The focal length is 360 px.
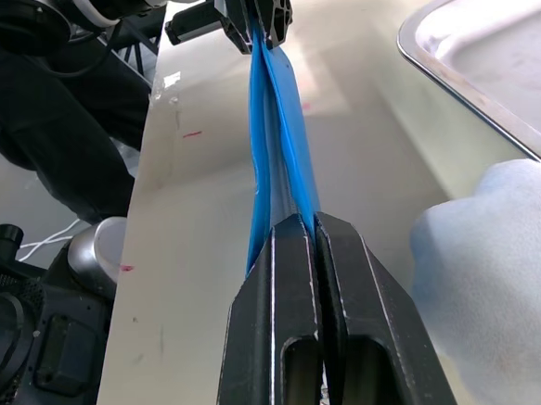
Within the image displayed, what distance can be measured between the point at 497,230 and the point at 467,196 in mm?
63

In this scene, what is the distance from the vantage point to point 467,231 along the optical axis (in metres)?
0.11

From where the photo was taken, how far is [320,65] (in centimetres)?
27.1

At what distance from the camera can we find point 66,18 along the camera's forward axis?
28.3 centimetres

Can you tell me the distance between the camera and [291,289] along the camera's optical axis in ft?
0.21

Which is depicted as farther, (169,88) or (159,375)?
(169,88)

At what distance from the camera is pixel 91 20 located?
0.29 metres

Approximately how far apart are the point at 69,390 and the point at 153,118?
222 millimetres

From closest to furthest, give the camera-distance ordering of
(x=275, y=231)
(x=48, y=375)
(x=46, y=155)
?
(x=275, y=231) → (x=48, y=375) → (x=46, y=155)

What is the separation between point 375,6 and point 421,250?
251 mm

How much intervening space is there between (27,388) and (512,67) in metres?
0.38

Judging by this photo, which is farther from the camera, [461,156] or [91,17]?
[91,17]

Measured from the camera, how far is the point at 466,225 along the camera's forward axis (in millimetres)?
115

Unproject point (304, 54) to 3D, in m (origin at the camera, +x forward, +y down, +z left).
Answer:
(0.287, -0.117, -0.027)

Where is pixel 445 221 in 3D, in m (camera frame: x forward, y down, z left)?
(0.122, 0.006, -0.058)

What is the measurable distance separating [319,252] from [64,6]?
0.30 metres

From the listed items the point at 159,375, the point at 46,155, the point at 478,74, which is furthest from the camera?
the point at 46,155

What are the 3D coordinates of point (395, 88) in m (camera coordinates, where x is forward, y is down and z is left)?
(0.227, -0.071, -0.078)

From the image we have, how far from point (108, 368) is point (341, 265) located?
0.15 meters

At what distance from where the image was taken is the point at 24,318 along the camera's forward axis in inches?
11.42

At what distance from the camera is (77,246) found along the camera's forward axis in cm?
39.1

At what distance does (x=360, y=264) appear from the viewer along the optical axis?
6.9 centimetres

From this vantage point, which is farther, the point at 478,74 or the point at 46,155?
the point at 46,155
